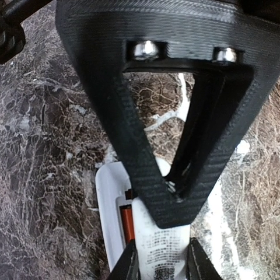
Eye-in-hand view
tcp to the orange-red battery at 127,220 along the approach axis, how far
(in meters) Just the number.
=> 0.018
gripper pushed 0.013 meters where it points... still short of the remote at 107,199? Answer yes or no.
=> yes
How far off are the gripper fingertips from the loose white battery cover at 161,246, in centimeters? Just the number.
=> 1.4
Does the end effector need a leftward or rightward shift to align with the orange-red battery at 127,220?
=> left
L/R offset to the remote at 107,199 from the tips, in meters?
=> left: 0.033
